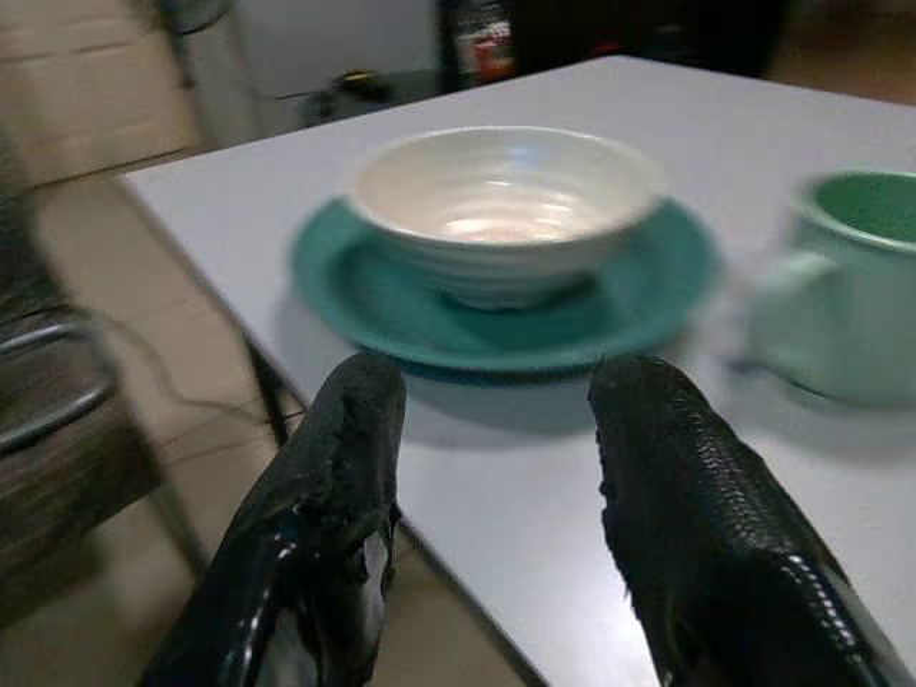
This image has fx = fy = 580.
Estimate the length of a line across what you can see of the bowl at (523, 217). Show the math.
Physical span ≈ 12.5 cm
Edge pixels: (364, 217), (643, 217)
Span in the image = 643 − 364 = 279 px
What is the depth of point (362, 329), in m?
0.275
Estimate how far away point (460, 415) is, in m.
0.259
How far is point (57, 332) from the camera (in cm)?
79.3
